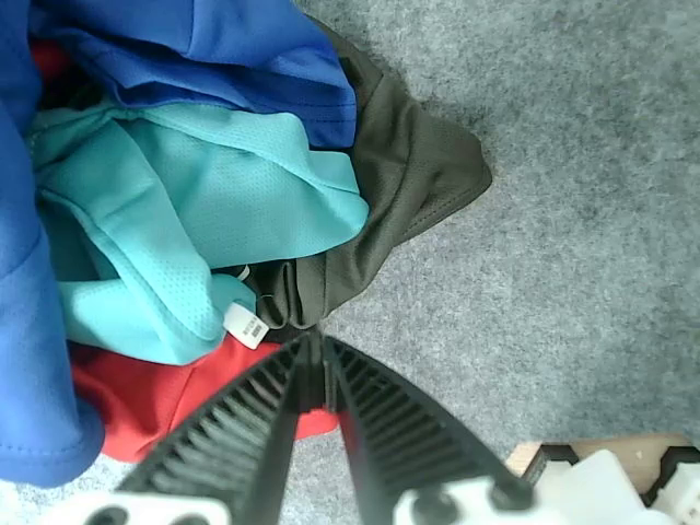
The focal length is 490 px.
Give the depth of the red shirt seen at 154,398 relative to the camera.
6.9 in

As seen in the photo, which lies farther from the camera: the spot at pixel 423,234 or the spot at pixel 196,230?
The spot at pixel 423,234

depth check: the spot at pixel 323,242 beyond the spot at pixel 131,108?
Yes

How far back from the lens is the spot at pixel 689,296?
8.4 in

Checking: how far is the spot at pixel 480,299 from my camera right now?
9.1 in

What's the range from the camera to the spot at pixel 226,73?
6.6 in

Measure how far the red shirt seen at 154,398 and the spot at pixel 323,242 are from each other.
3.2 in

